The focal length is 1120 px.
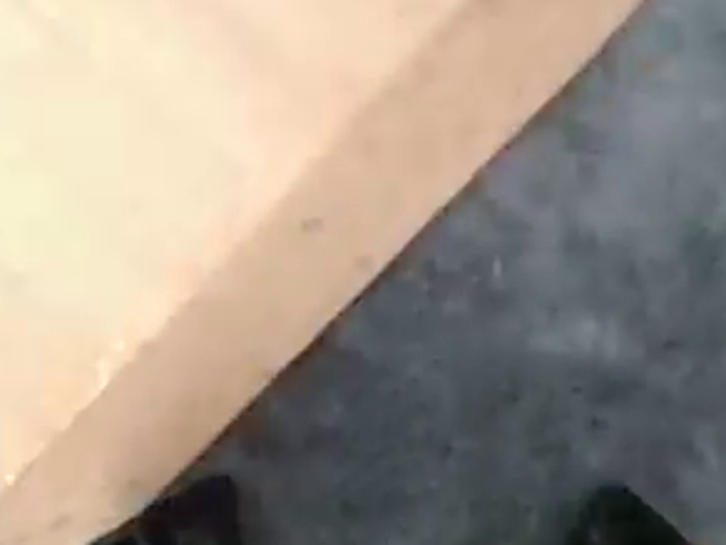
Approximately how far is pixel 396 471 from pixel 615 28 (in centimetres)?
4.9

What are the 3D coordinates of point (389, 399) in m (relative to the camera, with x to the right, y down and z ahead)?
(0.003, 0.013, 0.116)

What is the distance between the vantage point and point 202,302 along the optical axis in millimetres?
108

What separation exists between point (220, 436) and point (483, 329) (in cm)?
2.9

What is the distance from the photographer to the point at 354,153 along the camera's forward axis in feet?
0.34

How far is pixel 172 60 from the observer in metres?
0.10

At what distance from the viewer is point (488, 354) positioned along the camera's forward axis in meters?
0.12

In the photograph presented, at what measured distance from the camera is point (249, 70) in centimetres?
10.4

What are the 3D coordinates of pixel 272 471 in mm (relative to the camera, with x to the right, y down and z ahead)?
(-10, 21, 117)

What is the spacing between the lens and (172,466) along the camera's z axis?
0.11 metres

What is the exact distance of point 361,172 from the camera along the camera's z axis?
0.10 m

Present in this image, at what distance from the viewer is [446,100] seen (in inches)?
4.00

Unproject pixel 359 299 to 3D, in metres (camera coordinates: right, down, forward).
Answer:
(0.000, 0.003, 0.113)

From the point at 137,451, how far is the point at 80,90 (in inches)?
1.41

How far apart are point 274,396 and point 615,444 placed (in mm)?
36

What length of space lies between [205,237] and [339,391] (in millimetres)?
21

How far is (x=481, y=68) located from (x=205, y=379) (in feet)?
0.13

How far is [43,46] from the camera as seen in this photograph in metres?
0.10
